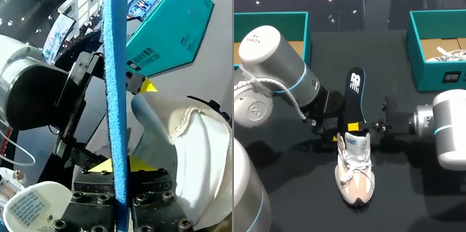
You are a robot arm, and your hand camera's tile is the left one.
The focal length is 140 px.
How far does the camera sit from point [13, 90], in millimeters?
Around 92 mm
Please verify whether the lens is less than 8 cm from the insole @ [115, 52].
Yes
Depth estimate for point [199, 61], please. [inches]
Around 10.0 in
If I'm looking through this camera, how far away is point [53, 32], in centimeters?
Around 531.0 cm
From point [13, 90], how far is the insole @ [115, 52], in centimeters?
Around 8.8 cm
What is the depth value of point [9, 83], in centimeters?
Around 9.0 cm
